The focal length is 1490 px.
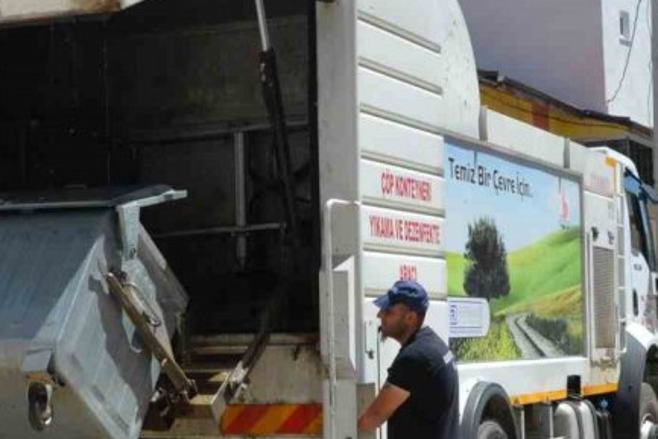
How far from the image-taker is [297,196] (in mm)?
7793

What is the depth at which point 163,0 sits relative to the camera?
8272mm

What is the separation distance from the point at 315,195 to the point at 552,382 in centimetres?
329

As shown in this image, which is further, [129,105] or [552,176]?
[552,176]

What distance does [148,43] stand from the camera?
8.34 metres

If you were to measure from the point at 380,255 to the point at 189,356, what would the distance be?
106 cm

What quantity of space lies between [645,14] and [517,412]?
102 feet

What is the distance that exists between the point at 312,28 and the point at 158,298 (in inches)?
59.3

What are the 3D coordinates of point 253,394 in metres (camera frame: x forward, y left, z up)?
(7.17, 0.37, -0.84)

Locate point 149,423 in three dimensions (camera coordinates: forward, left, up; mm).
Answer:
(7184, 870, -989)

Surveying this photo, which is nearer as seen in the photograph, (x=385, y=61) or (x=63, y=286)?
(x=63, y=286)

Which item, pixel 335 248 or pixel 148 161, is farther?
pixel 148 161

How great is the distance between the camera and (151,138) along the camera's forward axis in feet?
27.3

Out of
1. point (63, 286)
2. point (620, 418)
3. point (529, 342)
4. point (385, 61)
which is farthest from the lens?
point (620, 418)

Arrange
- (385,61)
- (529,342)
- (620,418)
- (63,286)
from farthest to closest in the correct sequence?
(620,418), (529,342), (385,61), (63,286)

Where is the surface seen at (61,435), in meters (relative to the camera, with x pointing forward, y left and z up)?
(6.28, 1.14, -0.92)

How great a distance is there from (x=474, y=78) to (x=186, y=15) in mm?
1748

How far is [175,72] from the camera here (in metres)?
8.35

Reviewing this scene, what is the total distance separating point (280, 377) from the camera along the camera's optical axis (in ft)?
23.5

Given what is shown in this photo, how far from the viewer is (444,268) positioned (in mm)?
8015

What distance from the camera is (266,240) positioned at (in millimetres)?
8028

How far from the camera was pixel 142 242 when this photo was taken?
261 inches

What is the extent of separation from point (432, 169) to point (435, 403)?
5.21ft
